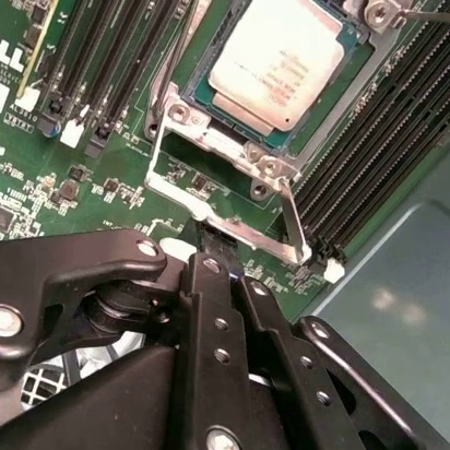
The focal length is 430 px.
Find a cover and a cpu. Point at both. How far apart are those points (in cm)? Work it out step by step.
Cover: at (205, 212), depth ≈ 16.8 cm
Cpu: at (276, 67), depth ≈ 16.8 cm
Gap in the image plane ≈ 6.3 cm
Depth gap = 16.8 − 16.8 = 0.0 cm
Straight-line distance = √(gap in the image plane² + depth gap²) = √(6.3² + 0.0²) = 6.3 cm
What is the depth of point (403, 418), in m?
0.10
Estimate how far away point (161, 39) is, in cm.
16.8
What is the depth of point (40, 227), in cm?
21.1
